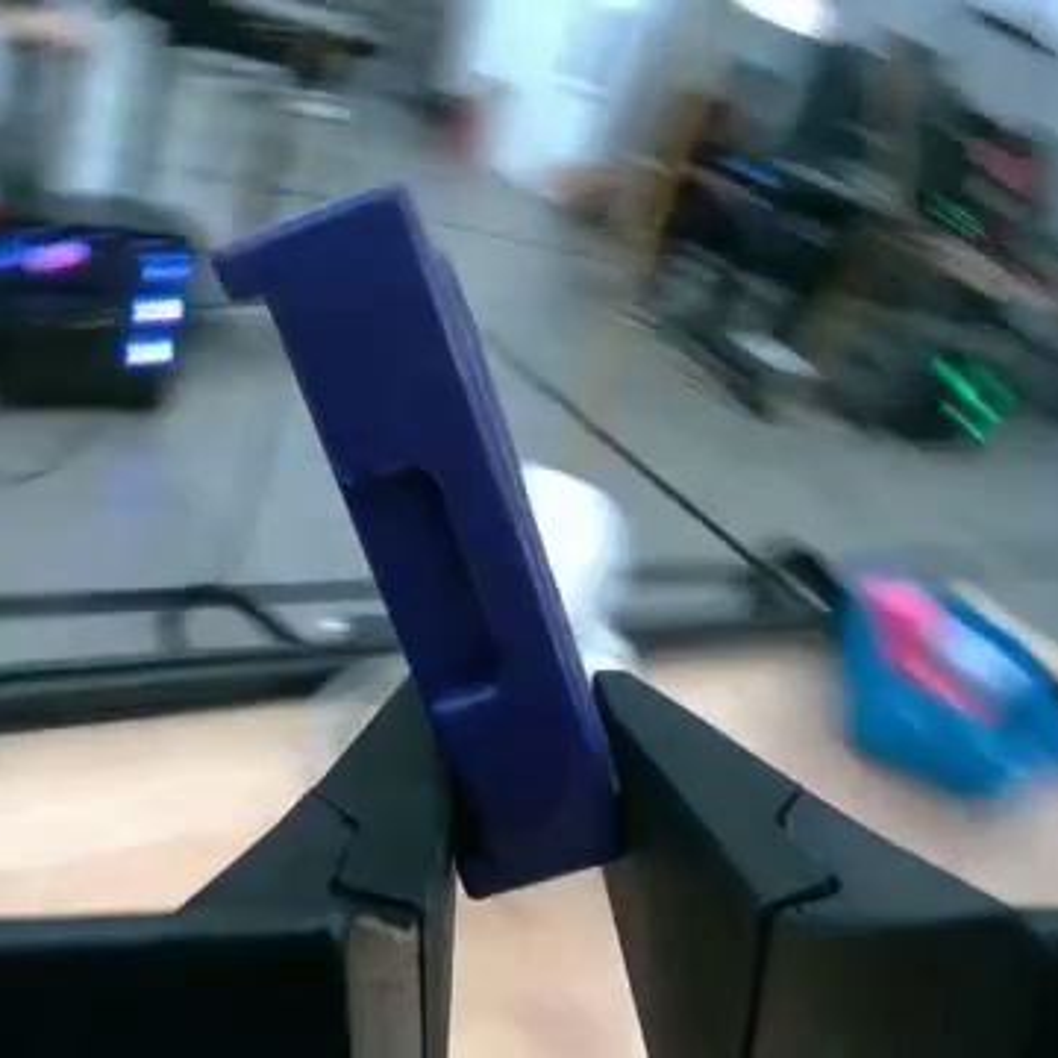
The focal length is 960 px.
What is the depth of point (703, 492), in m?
2.942
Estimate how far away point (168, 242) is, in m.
2.285
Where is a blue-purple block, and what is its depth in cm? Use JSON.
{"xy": [421, 504], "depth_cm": 8.2}
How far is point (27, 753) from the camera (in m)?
0.365
